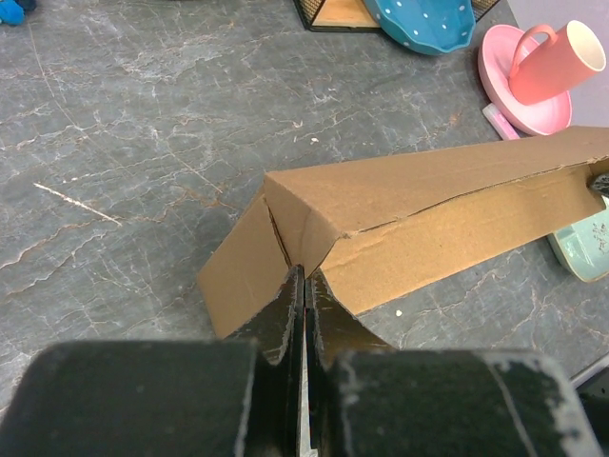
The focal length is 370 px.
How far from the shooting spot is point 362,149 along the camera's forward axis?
42.8 cm

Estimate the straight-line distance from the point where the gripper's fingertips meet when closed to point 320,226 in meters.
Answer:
0.032

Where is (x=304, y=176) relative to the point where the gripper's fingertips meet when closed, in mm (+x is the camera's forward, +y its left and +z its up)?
(10, 1, 41)

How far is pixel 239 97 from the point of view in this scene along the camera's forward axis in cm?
37.8

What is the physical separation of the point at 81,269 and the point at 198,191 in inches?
4.37

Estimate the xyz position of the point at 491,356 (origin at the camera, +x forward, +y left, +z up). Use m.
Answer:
(0.033, -0.016, -0.011)

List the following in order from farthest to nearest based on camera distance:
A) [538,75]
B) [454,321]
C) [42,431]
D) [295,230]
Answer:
[538,75], [454,321], [295,230], [42,431]

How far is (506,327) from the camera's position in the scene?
446mm

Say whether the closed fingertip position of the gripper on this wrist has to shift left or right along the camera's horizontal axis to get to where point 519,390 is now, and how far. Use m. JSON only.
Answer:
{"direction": "right", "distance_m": 0.019}

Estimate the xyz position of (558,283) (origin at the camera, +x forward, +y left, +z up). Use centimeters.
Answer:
(51.2, -34.4, -7.4)

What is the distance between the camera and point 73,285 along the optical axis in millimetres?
272

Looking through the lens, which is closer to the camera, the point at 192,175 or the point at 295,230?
the point at 295,230

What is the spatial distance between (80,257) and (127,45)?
0.202 meters

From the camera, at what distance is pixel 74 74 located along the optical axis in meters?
0.315

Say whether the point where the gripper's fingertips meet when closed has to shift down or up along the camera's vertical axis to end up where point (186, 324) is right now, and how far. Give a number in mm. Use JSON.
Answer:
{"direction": "down", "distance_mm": 57}

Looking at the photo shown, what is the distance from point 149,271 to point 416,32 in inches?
17.51

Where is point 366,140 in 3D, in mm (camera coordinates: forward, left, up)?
(434, -66, 104)

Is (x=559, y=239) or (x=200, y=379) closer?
(x=200, y=379)

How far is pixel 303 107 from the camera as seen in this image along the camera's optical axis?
1.340 feet

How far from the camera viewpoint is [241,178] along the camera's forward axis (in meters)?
0.353

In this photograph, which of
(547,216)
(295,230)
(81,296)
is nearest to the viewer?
(295,230)

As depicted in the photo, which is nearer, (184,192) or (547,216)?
(547,216)

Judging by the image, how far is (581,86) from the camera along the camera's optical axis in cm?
62.8

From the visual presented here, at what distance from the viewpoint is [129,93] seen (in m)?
0.331

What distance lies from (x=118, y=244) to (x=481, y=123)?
49.8 centimetres

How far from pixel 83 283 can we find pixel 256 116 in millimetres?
219

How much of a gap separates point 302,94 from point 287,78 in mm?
24
